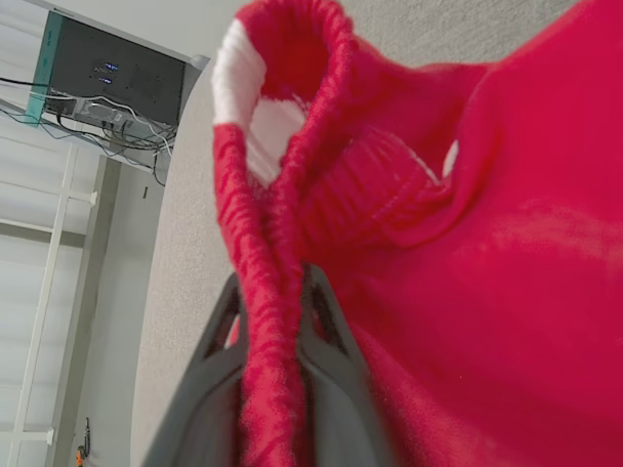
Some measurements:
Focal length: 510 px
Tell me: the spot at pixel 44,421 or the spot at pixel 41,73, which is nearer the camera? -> spot at pixel 41,73
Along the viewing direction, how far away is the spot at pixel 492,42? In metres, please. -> 0.17
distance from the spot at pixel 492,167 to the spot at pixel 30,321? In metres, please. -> 2.40
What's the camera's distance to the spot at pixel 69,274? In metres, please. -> 2.22
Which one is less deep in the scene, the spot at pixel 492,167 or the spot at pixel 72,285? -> spot at pixel 492,167
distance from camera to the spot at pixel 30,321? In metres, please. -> 2.12
